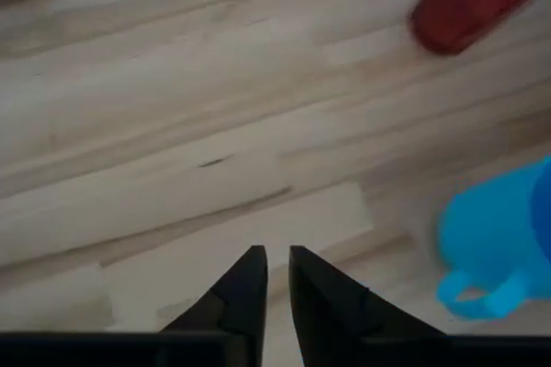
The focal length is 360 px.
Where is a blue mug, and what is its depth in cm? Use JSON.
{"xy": [517, 227], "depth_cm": 20.3}
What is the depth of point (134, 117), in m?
0.287
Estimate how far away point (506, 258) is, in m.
0.212
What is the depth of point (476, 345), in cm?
3.4
